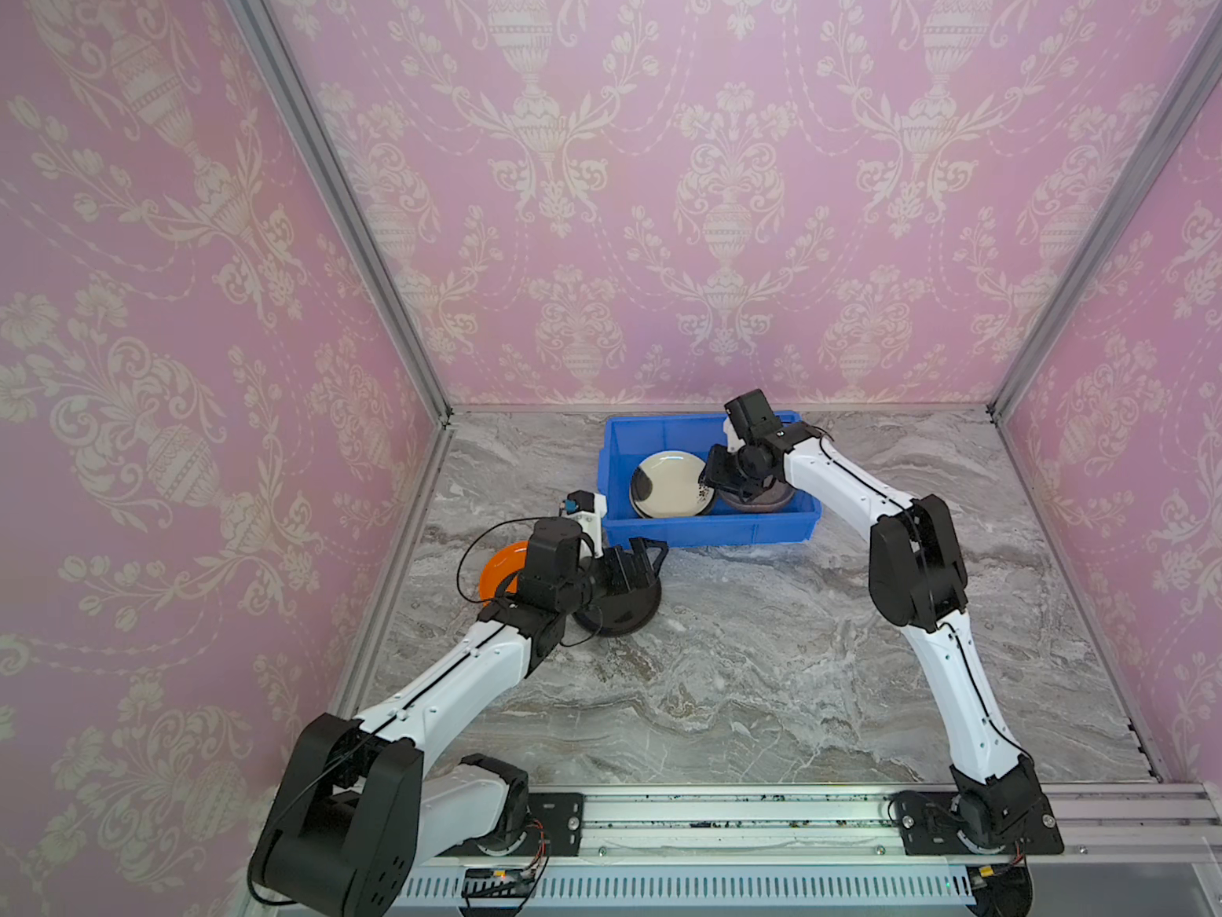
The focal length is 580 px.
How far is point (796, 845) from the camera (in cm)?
74.5
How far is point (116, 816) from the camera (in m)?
0.57
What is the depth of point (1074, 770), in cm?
79.5
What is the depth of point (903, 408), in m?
1.26
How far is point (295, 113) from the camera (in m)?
0.81
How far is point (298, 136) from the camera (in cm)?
82.2
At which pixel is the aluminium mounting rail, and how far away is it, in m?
(742, 853), 0.739 m
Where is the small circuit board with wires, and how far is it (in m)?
(521, 881), 0.737 m
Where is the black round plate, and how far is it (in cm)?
(609, 617), 91.9 cm
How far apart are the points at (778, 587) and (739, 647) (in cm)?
12.6
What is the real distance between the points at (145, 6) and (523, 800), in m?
0.94
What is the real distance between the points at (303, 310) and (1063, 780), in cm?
124.8
